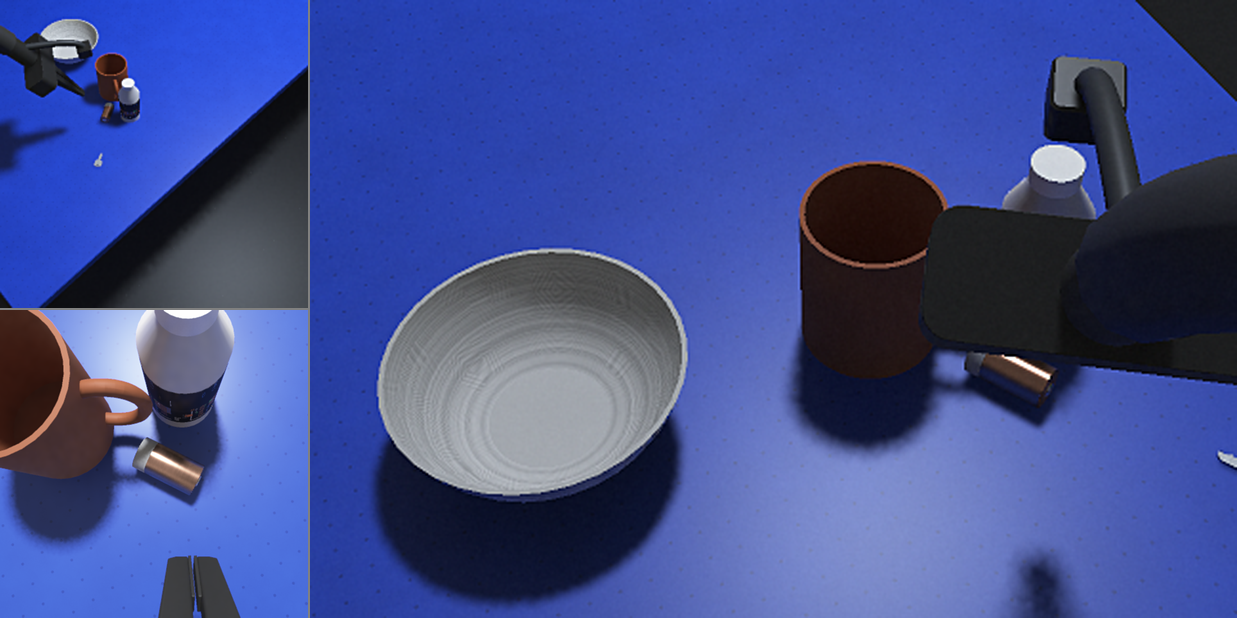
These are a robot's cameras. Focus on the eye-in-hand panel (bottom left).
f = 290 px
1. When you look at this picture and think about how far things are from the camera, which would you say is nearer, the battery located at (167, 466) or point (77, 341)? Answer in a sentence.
Checking the battery located at (167, 466) against point (77, 341), the one with less depth is the battery located at (167, 466).
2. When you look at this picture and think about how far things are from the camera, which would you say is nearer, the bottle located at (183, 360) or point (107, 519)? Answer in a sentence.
Checking the bottle located at (183, 360) against point (107, 519), the one with less depth is the bottle located at (183, 360).
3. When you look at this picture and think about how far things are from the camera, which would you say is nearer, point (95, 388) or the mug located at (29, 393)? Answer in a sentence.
Checking point (95, 388) against the mug located at (29, 393), the one with less depth is point (95, 388).
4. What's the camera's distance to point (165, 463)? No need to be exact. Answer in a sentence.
The picture puts point (165, 463) at a depth of 21 cm.
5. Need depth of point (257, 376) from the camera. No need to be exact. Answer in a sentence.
Point (257, 376) sits 24 cm from the camera.
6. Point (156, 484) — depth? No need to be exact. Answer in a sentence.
Point (156, 484) has a depth from the camera of 23 cm.
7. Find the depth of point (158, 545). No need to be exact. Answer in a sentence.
Point (158, 545) has a depth from the camera of 23 cm.
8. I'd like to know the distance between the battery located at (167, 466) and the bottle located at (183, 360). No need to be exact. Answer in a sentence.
The real-world distance between the battery located at (167, 466) and the bottle located at (183, 360) is approximately 9 cm.
